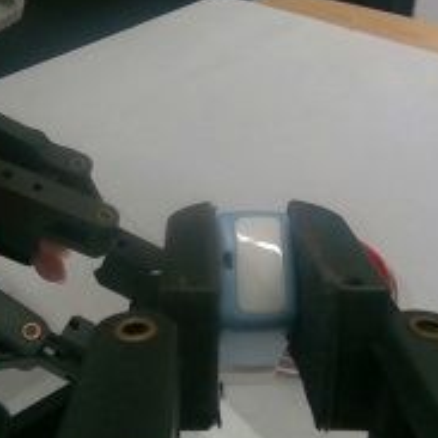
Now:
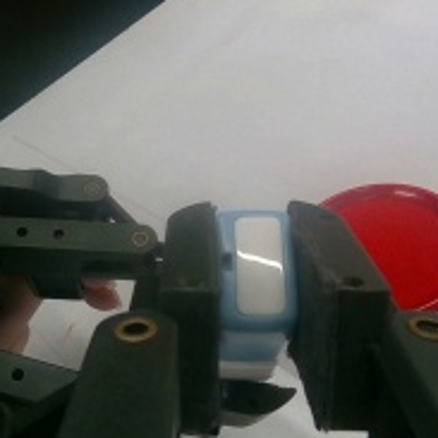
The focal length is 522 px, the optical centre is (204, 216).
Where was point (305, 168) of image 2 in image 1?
[264, 198]
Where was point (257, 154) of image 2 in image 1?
[224, 175]
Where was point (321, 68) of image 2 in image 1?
[302, 111]
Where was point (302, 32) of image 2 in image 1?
[293, 74]
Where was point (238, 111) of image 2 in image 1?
[217, 131]
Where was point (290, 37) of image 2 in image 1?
[282, 75]
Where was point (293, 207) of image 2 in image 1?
on the gripper
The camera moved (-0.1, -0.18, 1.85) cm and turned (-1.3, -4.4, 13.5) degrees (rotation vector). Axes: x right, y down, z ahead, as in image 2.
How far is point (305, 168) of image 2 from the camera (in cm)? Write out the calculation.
Match in image 1: (264, 198)
Lens distortion: small
Without the rotation = (264, 198) rotated by (1.3, 4.4, -13.5) degrees = (297, 168)
Disparity in x = 297 - 305 = -8 px, too small to triangulate
Depth ≈ 28.9 cm
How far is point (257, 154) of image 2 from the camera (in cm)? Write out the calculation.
Match in image 1: (224, 175)
Lens distortion: small
Without the rotation = (224, 175) rotated by (1.3, 4.4, -13.5) degrees = (252, 155)
Disparity in x = 252 - 257 = -5 px, too small to triangulate
Depth ≈ 31.4 cm
